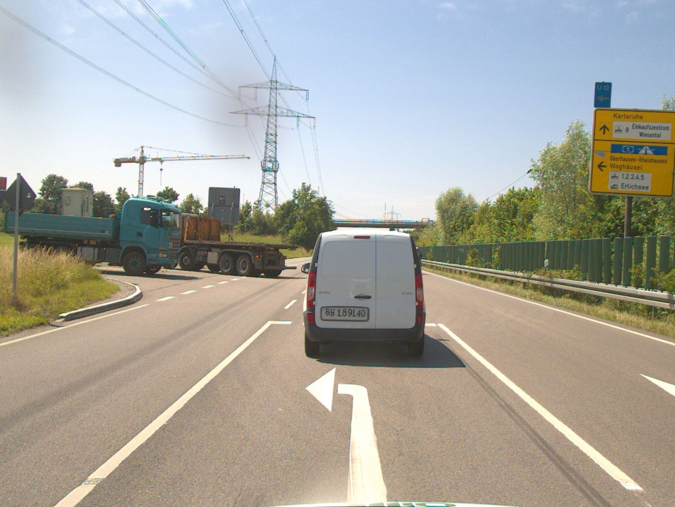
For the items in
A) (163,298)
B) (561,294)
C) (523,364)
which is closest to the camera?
(523,364)

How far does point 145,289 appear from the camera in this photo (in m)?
24.0

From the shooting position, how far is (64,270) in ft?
71.1

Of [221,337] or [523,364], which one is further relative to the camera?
[221,337]

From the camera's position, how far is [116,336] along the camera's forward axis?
11.8m

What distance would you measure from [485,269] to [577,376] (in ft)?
84.3

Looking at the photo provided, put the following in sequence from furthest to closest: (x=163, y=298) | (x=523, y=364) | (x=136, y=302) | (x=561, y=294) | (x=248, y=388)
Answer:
1. (x=561, y=294)
2. (x=163, y=298)
3. (x=136, y=302)
4. (x=523, y=364)
5. (x=248, y=388)

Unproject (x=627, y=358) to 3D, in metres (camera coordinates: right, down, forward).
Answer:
(4.26, 1.47, 9.84)

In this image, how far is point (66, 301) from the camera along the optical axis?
1546cm

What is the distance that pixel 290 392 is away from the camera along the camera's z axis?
734 cm

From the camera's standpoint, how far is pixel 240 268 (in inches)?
1429

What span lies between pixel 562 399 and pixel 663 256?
9.65 metres

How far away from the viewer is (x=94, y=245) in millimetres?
31870

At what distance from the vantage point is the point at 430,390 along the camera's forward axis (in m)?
7.46

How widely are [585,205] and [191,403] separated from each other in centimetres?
2326

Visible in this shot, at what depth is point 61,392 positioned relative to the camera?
7442mm

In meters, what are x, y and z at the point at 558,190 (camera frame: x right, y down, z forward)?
(10.60, -2.86, 32.26)

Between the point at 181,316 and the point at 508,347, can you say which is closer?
the point at 508,347

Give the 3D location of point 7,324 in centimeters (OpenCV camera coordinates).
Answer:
(-587, 120, 1237)

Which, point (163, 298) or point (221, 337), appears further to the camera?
point (163, 298)

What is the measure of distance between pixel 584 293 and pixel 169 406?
15.8 m

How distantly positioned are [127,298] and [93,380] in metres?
10.9

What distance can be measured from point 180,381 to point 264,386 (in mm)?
1041
